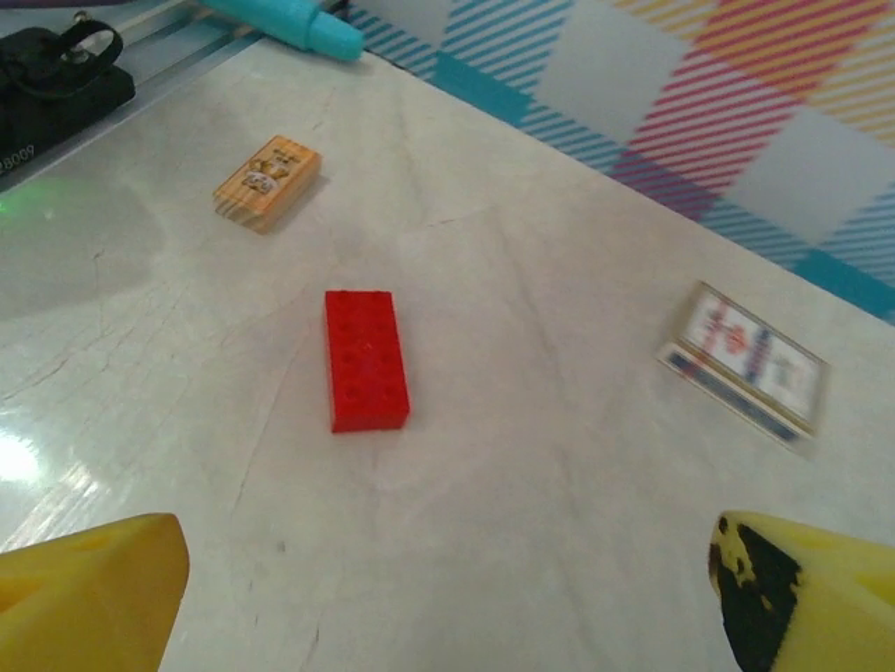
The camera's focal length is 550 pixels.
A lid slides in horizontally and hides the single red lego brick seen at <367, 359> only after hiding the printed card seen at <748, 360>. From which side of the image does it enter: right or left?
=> right
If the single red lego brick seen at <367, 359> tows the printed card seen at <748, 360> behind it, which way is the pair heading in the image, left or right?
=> left
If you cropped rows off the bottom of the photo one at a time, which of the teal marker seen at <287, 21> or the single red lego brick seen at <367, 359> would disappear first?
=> the single red lego brick
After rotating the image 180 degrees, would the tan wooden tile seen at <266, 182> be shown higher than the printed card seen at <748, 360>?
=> no
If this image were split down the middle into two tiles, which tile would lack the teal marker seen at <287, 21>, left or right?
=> right
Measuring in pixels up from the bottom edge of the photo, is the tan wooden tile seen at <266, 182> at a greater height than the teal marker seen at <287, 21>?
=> no
